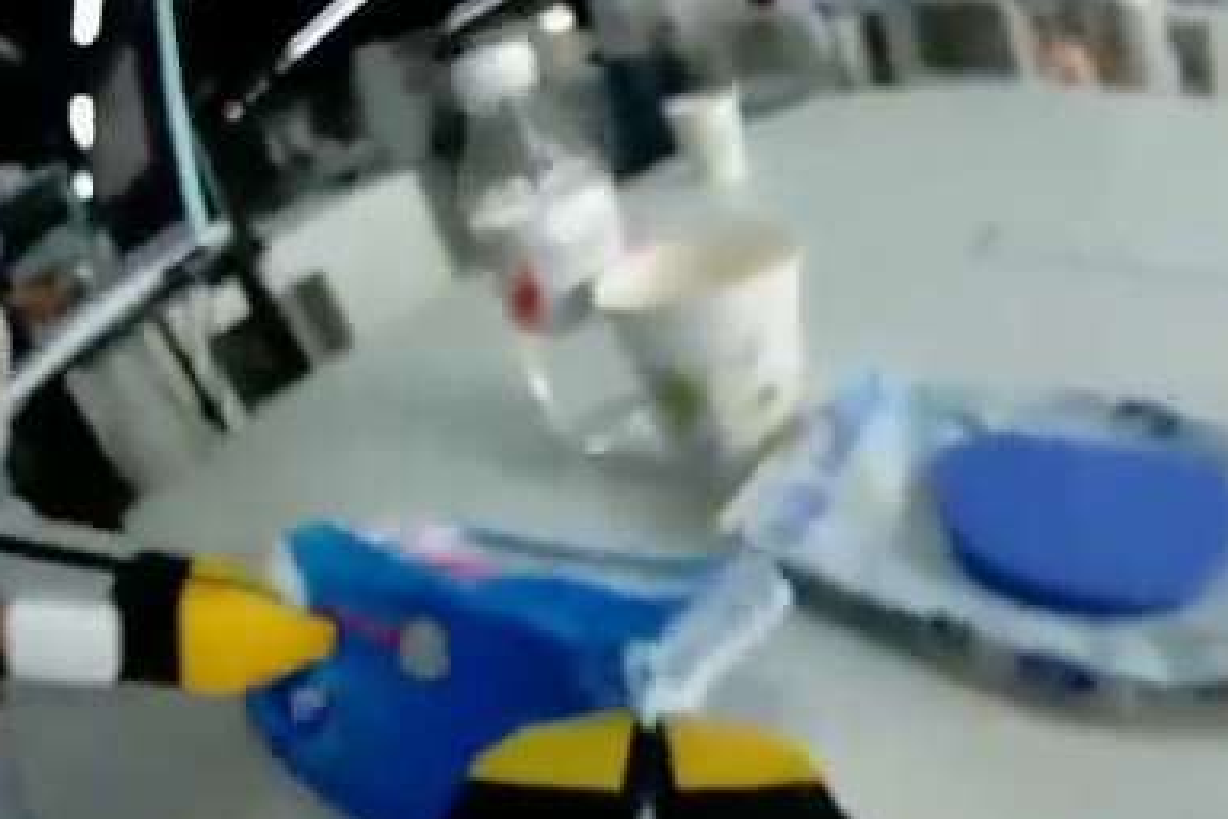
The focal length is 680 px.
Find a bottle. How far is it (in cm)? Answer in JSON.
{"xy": [535, 193], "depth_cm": 24.2}
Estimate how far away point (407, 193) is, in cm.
189.6
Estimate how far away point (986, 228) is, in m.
0.389
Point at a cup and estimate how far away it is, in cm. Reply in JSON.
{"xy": [701, 305], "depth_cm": 21.1}
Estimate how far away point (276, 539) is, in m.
0.324
